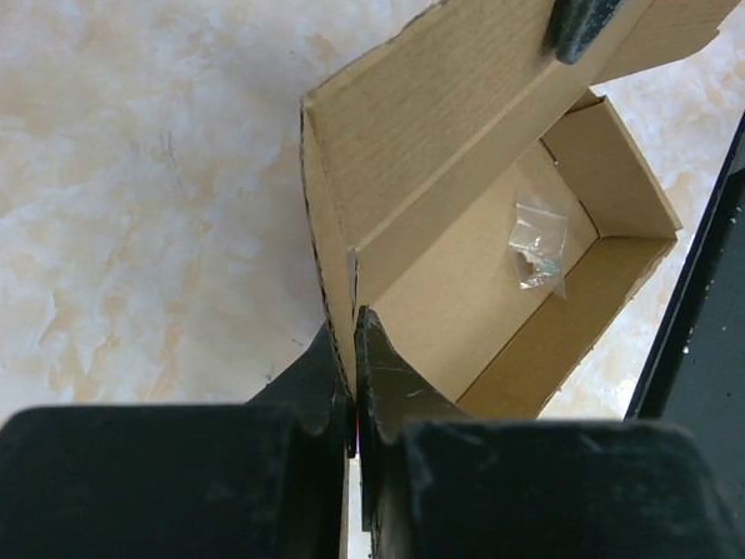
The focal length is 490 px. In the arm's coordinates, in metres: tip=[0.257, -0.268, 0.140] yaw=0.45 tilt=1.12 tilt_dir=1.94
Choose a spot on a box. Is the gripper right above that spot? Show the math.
Box: pixel (460, 115)
Where the gripper would land: (319, 347)
Gap right in the image ~ 0.019 m
Gap up in the image ~ 0.044 m
Image right, in the arm's axes = (cos(yaw), sin(yaw)) = (cos(0.45), sin(0.45)) = (0.900, 0.435)
Image up, in the arm's axes = (-sin(yaw), cos(yaw)) = (-0.435, 0.900)
Move = gap right * image right + gap up * image up = 0.019 * (0.900, 0.435) + 0.044 * (-0.435, 0.900) = (-0.002, 0.048) m
Goal = tip + move = (0.257, -0.268) + (-0.002, 0.048) = (0.255, -0.220) m
Distance to move = sqrt((-0.002)**2 + 0.048**2) = 0.048 m
Lined up (within 0.02 m)? 0.048 >= 0.02, so no
